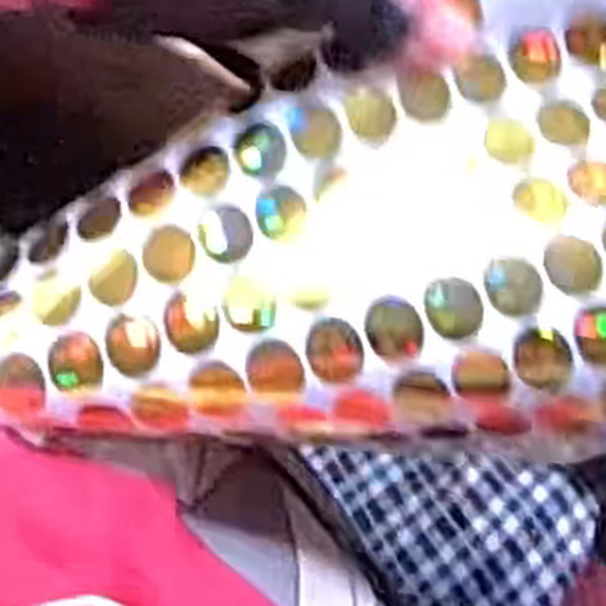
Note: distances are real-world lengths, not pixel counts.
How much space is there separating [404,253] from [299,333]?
1.09 inches

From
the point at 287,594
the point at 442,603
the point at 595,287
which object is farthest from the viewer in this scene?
the point at 442,603

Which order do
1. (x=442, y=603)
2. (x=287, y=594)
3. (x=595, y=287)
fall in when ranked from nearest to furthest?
(x=595, y=287) < (x=287, y=594) < (x=442, y=603)

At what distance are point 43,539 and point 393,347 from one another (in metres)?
0.083

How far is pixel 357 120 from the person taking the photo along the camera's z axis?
268mm

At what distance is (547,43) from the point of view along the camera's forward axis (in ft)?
0.887

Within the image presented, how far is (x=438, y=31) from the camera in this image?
0.264 metres

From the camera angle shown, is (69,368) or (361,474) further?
(361,474)

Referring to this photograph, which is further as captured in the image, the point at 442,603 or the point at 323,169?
the point at 442,603

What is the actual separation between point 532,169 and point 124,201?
0.089 m

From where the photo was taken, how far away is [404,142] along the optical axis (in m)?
0.266

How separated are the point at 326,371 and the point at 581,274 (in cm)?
5.6

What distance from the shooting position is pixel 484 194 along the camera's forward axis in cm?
26.1

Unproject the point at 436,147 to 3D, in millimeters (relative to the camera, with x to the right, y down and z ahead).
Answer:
(29, -34, 266)

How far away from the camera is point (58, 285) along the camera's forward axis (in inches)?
10.37

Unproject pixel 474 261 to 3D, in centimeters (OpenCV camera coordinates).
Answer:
(3.6, -0.9, 25.5)

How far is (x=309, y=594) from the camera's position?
0.301 meters

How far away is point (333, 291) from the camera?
0.255 m

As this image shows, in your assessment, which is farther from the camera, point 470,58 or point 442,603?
point 442,603

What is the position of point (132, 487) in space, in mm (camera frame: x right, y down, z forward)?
(-39, 41, 279)

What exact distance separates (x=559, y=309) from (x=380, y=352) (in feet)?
0.123

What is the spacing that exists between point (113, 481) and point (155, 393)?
0.030 metres

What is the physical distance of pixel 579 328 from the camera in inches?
9.97
